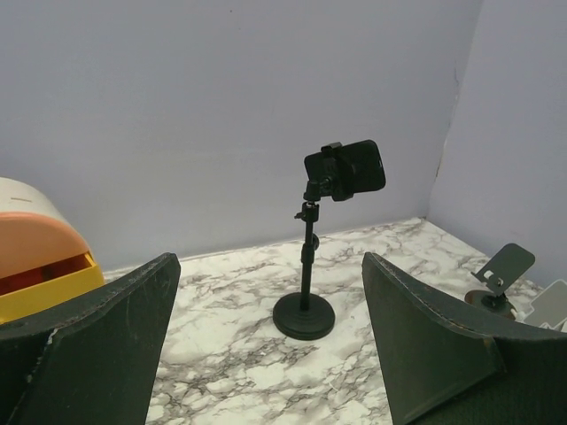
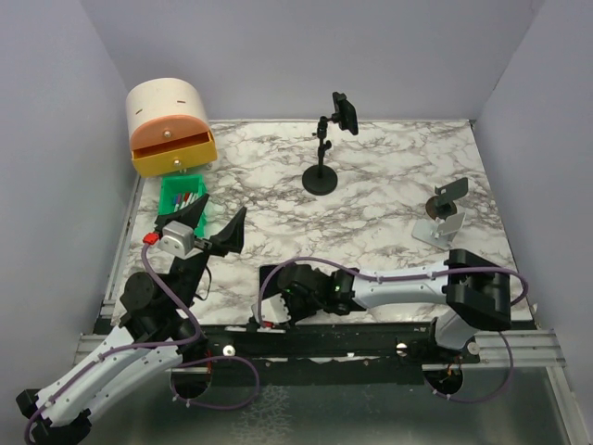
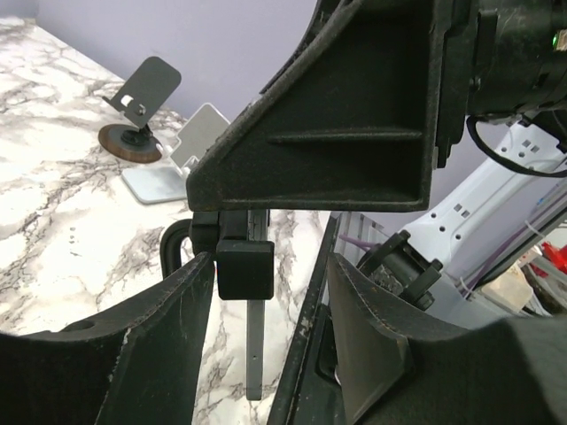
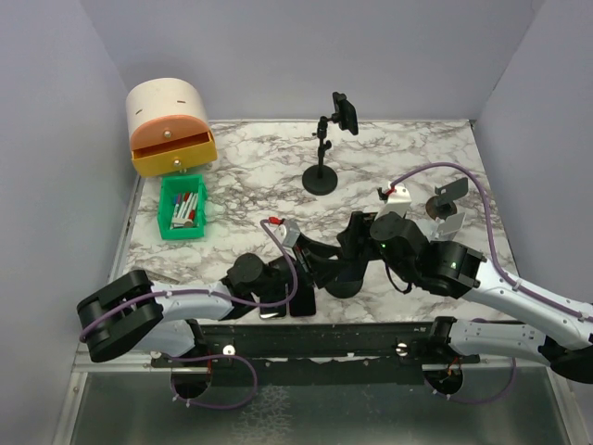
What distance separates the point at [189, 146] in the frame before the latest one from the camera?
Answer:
47.8 cm
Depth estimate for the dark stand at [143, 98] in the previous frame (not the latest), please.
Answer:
48.8 cm
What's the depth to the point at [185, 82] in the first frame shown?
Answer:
63.1 cm
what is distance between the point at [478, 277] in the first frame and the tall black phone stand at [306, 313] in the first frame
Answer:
35.9 cm
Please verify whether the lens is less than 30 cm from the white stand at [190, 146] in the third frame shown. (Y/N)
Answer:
N
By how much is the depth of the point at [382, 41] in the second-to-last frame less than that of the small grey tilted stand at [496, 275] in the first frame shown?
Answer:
55.5 cm
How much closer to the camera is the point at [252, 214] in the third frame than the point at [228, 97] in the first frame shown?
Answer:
52.8 cm
